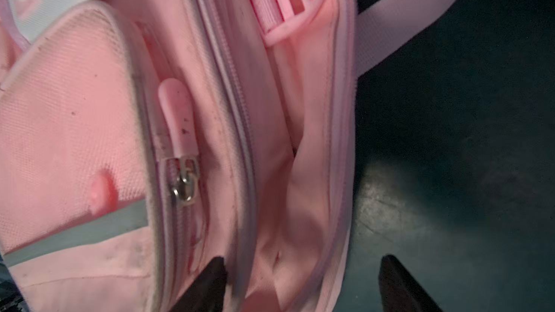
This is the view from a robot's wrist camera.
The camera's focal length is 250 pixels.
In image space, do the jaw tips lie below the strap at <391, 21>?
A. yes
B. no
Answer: A
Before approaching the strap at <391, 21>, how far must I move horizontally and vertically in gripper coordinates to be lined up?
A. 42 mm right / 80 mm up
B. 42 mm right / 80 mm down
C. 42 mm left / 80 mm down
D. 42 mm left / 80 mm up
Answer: A
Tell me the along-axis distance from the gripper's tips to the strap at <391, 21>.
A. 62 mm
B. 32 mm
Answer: A
